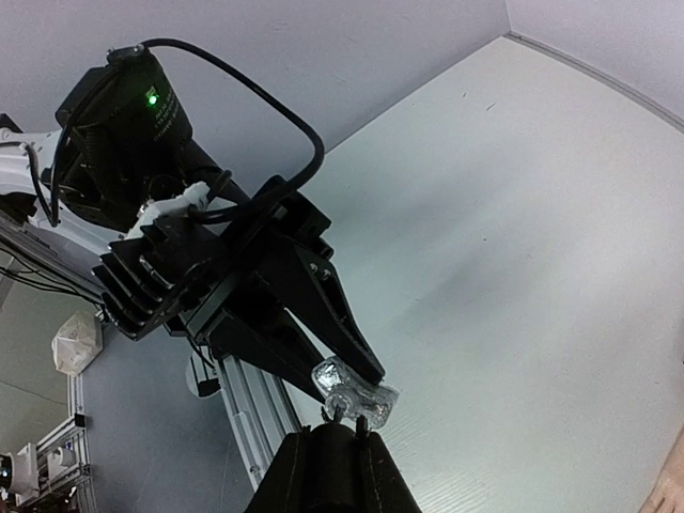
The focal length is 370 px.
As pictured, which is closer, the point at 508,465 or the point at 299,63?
the point at 508,465

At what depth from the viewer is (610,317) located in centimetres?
32.7

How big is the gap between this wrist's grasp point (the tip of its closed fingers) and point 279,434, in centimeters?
38.6

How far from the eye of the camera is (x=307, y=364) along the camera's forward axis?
0.18m

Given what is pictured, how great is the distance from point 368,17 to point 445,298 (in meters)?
0.48

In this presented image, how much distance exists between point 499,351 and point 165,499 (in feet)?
1.77

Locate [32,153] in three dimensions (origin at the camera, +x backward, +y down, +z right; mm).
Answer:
(-241, -92, -267)

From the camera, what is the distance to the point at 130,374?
628mm

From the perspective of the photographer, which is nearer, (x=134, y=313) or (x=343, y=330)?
(x=134, y=313)

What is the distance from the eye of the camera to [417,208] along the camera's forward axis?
0.52m

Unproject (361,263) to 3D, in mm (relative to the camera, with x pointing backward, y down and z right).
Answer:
(-517, 8, 39)

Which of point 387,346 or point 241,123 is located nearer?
point 387,346

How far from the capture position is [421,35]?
1.956ft

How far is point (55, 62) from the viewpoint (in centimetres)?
38.1

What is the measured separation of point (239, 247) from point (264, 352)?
0.169 feet

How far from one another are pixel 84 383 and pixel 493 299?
85.7cm

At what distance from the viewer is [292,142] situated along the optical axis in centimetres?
64.5

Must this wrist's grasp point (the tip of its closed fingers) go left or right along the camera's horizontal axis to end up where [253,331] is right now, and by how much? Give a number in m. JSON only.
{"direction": "left", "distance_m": 0.040}

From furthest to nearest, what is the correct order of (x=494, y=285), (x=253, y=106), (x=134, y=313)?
(x=253, y=106) → (x=494, y=285) → (x=134, y=313)

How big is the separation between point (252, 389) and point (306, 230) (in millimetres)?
359

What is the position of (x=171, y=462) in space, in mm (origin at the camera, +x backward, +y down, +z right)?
(-488, 328, -260)

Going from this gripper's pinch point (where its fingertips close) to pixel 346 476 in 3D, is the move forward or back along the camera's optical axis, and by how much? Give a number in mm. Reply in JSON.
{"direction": "back", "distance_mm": 23}

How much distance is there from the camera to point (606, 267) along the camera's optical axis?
1.159 ft

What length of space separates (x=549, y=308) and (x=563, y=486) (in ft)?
0.65

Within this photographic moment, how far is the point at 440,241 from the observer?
0.48 m

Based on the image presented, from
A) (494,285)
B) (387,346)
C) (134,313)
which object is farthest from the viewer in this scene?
(387,346)

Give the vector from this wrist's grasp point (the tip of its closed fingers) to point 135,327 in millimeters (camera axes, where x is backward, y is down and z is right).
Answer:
(-3, -31, -61)
